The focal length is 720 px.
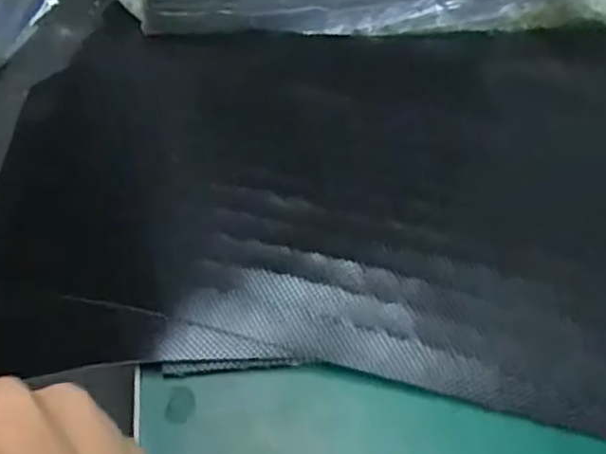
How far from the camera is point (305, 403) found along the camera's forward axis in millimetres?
227

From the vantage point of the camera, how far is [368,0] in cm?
27.6

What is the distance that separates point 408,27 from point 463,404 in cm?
14.5

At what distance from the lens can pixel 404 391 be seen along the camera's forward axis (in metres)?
0.227

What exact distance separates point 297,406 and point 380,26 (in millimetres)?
150

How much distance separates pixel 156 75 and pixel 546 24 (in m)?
0.160

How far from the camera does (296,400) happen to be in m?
0.227

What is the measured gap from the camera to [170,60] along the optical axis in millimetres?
291

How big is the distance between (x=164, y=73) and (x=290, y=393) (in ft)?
0.472

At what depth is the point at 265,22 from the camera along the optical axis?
0.281m

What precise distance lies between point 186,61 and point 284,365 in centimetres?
13.6

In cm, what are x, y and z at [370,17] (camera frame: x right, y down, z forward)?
(2.6, -8.3, 28.1)

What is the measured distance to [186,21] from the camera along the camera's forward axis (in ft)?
0.907

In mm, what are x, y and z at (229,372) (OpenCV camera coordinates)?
(-23, 45, 225)

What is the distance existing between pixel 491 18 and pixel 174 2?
125mm

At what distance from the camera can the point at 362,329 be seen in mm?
222

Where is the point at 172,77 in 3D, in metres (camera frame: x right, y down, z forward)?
(-0.055, -0.063, 0.295)

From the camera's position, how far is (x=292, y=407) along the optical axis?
0.743 ft
